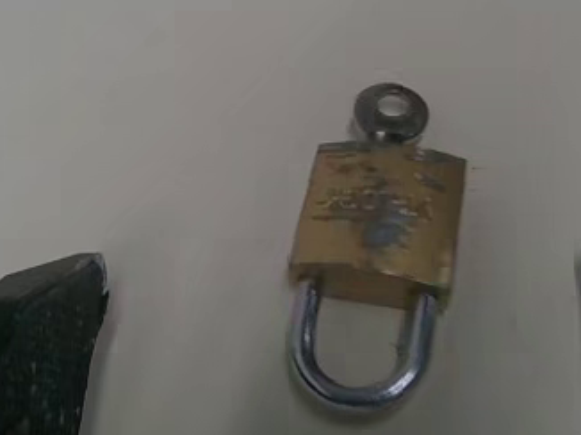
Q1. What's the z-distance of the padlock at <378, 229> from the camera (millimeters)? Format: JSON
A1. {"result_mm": 100}

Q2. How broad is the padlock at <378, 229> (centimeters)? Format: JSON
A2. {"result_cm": 2}

